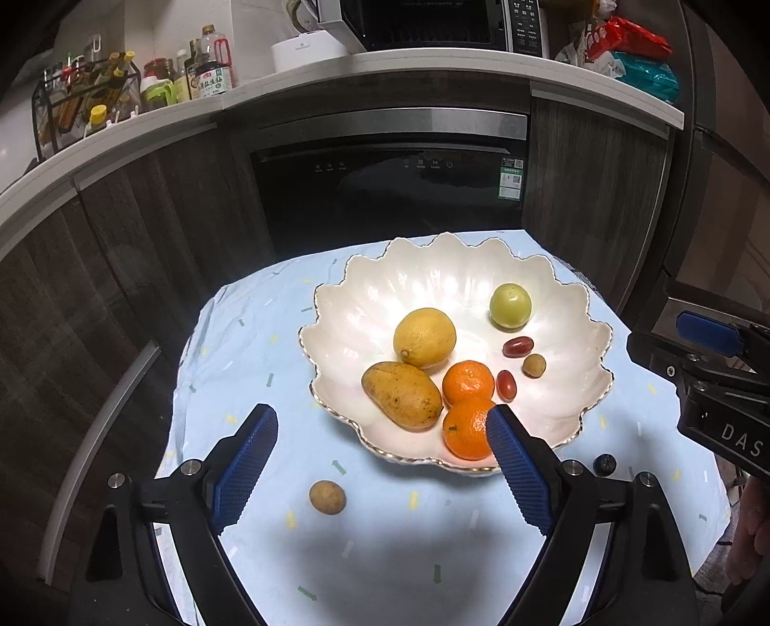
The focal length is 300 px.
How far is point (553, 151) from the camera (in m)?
0.401
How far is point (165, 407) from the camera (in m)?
0.468
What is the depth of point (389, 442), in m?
0.197
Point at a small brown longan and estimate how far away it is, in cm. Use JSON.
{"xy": [327, 496], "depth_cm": 18.6}
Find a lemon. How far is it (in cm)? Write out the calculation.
Pixel: (425, 337)
Edge pixels: (397, 326), (453, 349)
Span in pixels = √((453 − 397)² + (349 − 326)²) = 61 px
Physical span ≈ 5.5 cm
Depth = focal length × physical span / span in pixels = 300 × 5.5 / 61 = 27.0 cm
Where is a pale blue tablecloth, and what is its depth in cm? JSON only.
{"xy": [385, 554], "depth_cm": 16.6}
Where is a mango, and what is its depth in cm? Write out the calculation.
Pixel: (402, 395)
Edge pixels: (384, 414), (425, 373)
Span in pixels = √((425 − 384)² + (414 − 373)²) = 58 px
Physical span ≈ 4.7 cm
Depth = focal length × physical span / span in pixels = 300 × 4.7 / 58 = 24.3 cm
